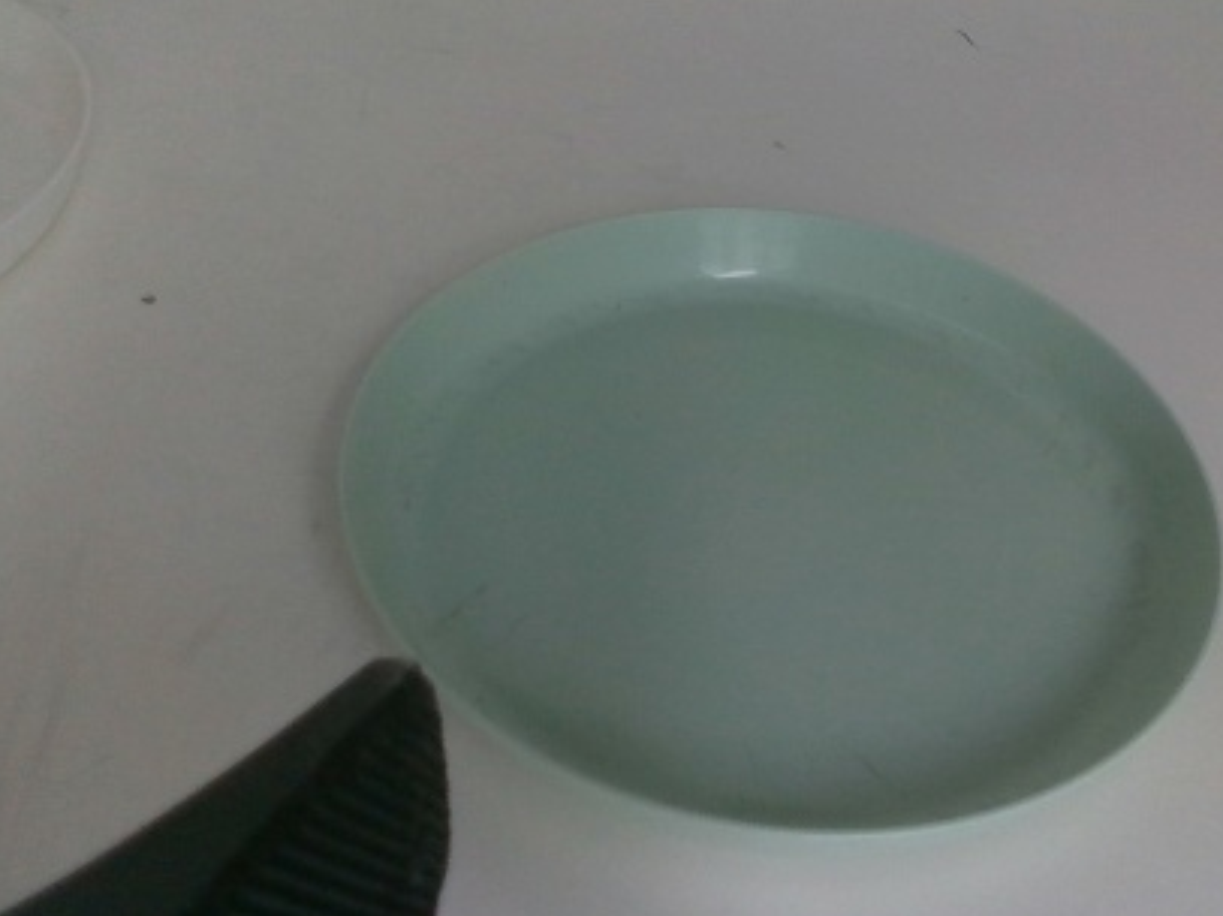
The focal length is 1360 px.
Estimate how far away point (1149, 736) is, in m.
0.259
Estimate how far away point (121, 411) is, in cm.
30.8
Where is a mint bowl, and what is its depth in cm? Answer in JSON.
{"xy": [775, 510], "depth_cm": 31.3}
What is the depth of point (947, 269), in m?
0.366
